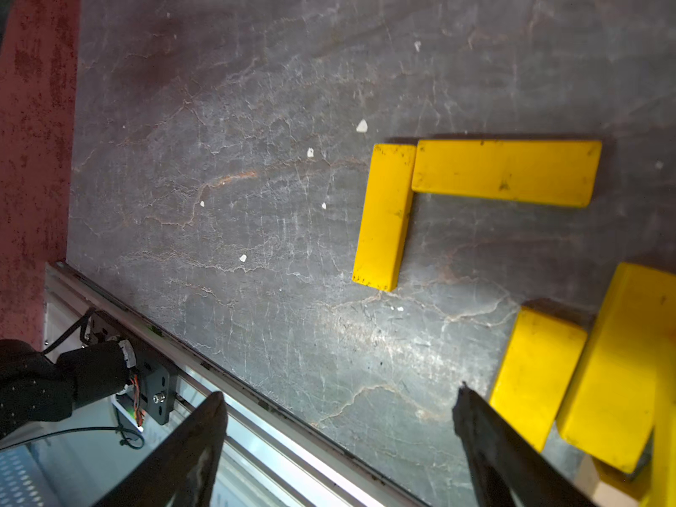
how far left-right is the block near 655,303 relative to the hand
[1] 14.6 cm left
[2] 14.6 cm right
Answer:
2
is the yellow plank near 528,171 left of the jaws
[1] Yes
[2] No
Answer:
2
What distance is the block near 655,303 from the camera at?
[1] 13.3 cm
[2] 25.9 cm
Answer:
1
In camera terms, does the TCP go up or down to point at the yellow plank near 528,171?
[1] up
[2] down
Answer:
1
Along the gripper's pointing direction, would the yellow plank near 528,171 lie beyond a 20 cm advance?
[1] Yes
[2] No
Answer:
2
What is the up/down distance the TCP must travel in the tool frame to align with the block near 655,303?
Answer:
0.7 cm up
